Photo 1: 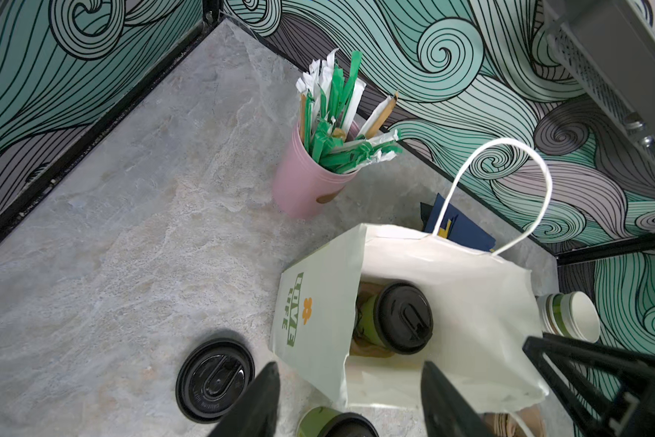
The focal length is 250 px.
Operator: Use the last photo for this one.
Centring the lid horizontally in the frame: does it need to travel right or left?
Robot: right
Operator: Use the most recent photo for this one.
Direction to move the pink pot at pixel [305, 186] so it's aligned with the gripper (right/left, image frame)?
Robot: right
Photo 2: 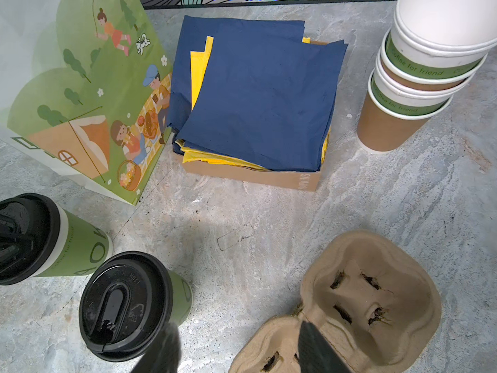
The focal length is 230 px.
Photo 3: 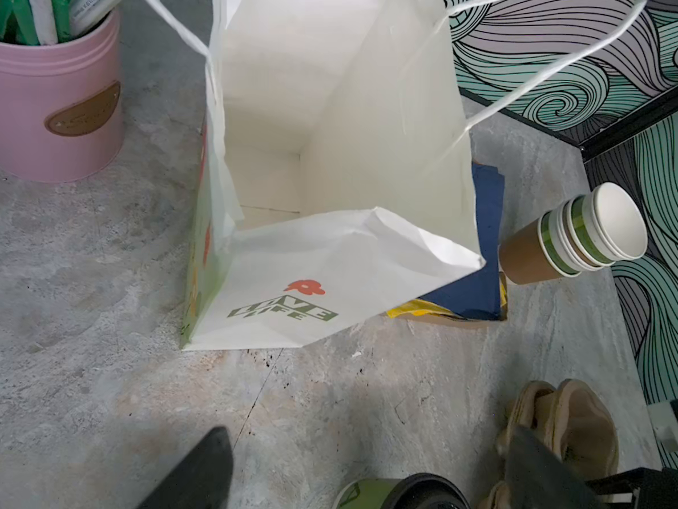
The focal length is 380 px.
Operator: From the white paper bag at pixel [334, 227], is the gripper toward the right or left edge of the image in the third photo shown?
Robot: right
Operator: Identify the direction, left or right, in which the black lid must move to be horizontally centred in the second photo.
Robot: right
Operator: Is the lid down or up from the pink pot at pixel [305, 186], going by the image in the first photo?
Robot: down
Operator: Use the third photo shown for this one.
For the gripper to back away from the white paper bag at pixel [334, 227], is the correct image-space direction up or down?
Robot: down
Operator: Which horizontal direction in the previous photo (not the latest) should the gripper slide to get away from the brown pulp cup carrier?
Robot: left
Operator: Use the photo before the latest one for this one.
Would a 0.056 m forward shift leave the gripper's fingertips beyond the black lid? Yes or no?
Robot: no
